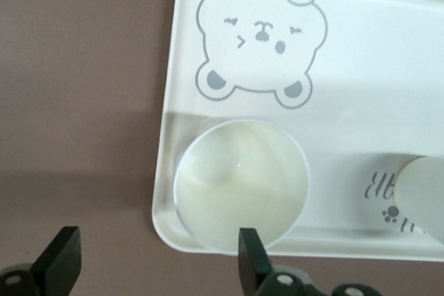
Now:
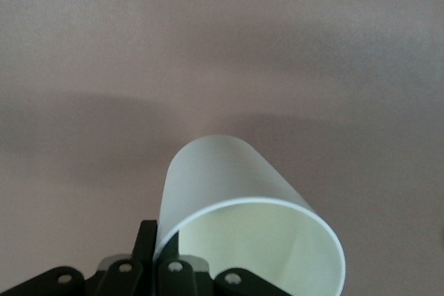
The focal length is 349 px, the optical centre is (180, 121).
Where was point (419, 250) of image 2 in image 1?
[118, 237]
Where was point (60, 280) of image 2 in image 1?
on the gripper
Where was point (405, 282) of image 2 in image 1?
[115, 280]
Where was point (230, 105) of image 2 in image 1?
out of view
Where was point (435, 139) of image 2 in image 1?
[93, 99]
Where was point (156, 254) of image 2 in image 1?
on the gripper
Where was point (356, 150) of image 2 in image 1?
[1, 119]
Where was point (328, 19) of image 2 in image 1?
out of view
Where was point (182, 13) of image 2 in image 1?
out of view
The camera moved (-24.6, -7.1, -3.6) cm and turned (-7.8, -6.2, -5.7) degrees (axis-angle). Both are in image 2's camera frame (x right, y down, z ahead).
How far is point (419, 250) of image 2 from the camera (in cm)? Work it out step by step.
In image 1: (118, 237)
Lens distortion: small
With the camera's turn undone = (118, 237) rotated by (7.8, 6.2, 5.7) degrees = (149, 181)
Disparity in x = 149 - 419 = -270 px
Pixels from centre = 149 - 180 = -31 px
Depth = (focal length * move right - pixels from centre * move ahead) / disparity = (349 * (-24.6) - (-31) * (-3.6)) / (-270) = (-8585.4 - 111.6) / (-270) = -8697 / (-270) = 32.2 cm
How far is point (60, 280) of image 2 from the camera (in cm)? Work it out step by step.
In image 1: it moves with the camera, so can't triangulate
Depth: about 10.8 cm
